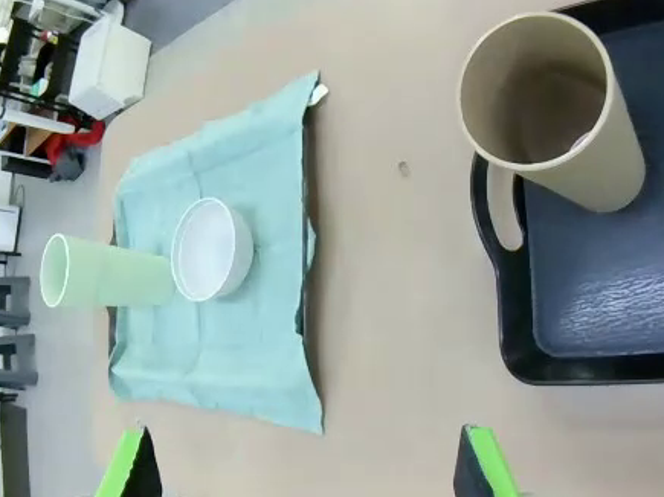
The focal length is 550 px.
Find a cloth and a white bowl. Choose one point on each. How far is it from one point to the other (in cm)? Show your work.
Cloth: pixel (228, 352), depth: about 51.9 cm
White bowl: pixel (211, 241), depth: about 53.1 cm
Difference in the image plane: about 10.8 cm
Depth difference = 53.1 - 51.9 = 1.2 cm
Total distance = sqrt(difference in the image plane^2 + depth difference^2) = sqrt(10.8^2 + 1.2^2) = 10.9 cm
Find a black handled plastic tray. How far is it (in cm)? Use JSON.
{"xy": [660, 290], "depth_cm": 33.7}
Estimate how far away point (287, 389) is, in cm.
48.4
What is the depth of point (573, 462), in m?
0.358
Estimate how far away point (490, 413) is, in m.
0.394
